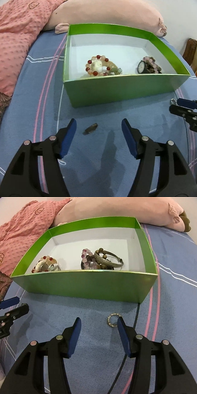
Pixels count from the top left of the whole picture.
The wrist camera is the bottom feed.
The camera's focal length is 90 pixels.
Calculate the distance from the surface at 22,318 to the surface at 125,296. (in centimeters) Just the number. 23.4
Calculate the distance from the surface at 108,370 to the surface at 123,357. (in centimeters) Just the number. 3.1
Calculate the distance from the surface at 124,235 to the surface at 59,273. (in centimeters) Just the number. 21.7
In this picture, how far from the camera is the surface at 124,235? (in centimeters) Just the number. 21.5
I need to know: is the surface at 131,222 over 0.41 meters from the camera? No.
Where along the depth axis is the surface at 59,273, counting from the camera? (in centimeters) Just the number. 10.4
